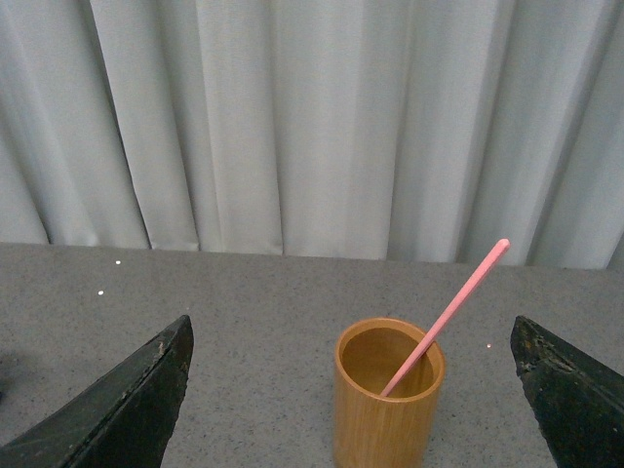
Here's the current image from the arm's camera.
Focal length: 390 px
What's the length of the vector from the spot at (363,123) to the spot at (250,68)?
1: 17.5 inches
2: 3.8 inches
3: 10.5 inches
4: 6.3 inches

4

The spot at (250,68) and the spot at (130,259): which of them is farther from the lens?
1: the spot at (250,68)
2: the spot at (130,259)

2

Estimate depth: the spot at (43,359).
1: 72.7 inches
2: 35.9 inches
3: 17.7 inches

3

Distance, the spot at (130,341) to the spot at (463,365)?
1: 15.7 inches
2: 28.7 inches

1

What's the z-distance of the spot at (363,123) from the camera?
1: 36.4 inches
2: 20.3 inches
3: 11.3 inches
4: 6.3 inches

2

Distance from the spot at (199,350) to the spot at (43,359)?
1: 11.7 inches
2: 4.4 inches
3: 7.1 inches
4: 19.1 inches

3

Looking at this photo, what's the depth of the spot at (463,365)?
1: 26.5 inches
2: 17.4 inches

2

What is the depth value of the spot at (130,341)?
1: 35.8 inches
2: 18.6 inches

2

